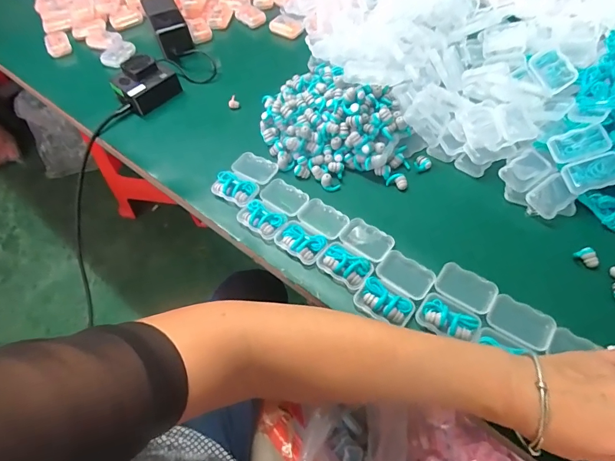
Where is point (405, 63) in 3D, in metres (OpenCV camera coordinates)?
(0.132, -0.225, 0.525)

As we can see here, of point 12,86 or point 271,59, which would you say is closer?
point 271,59

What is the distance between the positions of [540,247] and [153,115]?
547 mm

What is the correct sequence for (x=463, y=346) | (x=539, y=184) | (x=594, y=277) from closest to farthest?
1. (x=463, y=346)
2. (x=594, y=277)
3. (x=539, y=184)

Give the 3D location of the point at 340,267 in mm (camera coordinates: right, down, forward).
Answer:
(35, 38, 407)

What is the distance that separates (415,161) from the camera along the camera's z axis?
1.579 feet

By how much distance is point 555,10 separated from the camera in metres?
0.584

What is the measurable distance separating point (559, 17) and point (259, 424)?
0.733 meters

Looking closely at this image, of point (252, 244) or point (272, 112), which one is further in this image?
point (272, 112)

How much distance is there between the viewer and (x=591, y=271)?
399 mm

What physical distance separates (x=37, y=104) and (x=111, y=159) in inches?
27.63

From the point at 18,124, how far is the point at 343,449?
191.8cm

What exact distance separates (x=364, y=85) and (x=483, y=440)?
77.2 centimetres

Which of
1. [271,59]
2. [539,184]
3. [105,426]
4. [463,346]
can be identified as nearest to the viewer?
[105,426]

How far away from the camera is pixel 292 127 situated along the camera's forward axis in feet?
1.637

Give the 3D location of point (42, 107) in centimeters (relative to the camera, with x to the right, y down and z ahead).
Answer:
(-110.6, -51.3, 163.7)

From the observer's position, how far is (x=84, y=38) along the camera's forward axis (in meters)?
0.706

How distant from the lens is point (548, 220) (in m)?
0.433

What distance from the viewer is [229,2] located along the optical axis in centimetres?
71.5

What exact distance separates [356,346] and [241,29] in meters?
0.622

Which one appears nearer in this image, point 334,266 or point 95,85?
point 334,266

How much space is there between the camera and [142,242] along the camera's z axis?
1.400 metres

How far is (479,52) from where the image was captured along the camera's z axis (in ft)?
1.933
